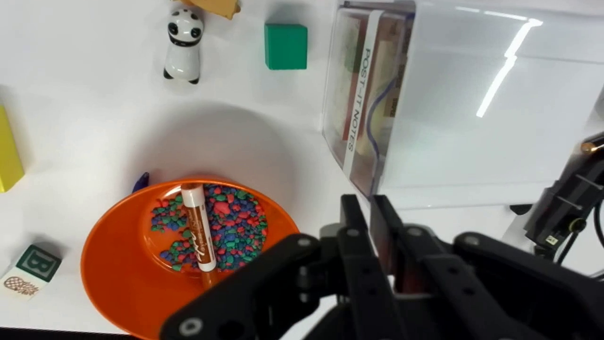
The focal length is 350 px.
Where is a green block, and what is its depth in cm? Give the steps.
Pixel: (286, 47)
Endpoints: (264, 46), (307, 46)
Apparent size = 307 - 264 = 43 px
Actual size ≈ 3.3 cm
Depth = focal length · actual size / apparent size = 350 · 3.3 / 43 = 26.9 cm
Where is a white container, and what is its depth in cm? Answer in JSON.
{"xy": [486, 109], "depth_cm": 19.3}
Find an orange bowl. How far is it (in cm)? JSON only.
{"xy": [117, 264], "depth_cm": 30.7}
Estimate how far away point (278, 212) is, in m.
0.305
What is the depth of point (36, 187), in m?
0.300
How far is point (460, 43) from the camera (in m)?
0.170
